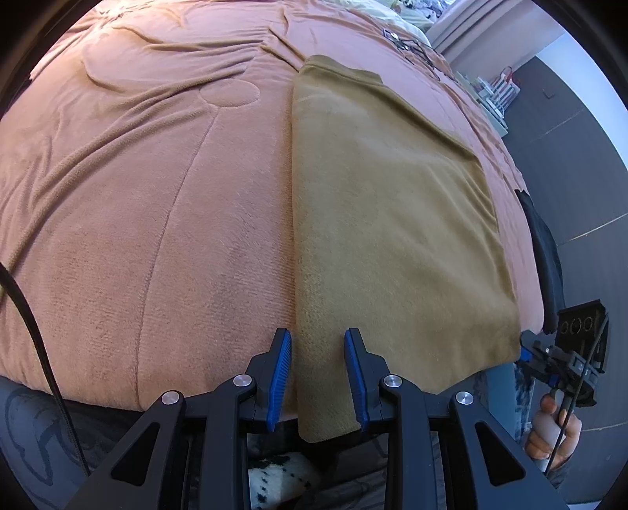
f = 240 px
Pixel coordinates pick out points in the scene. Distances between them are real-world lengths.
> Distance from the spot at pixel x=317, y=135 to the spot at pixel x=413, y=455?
around 20.3 cm
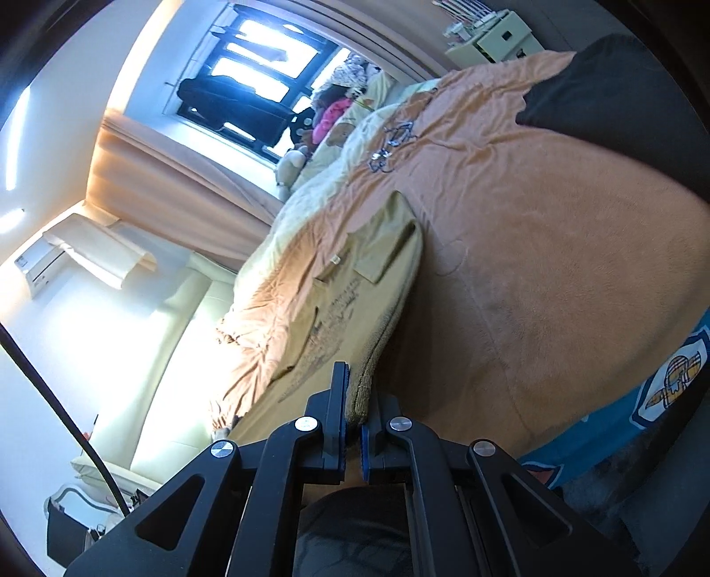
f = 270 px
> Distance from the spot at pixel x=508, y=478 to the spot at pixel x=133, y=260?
around 218.0 cm
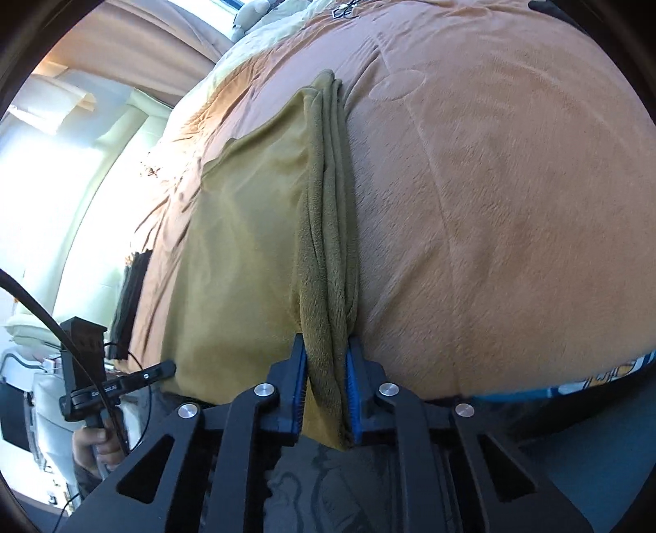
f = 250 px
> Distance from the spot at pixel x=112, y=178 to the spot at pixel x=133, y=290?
around 99.6 cm
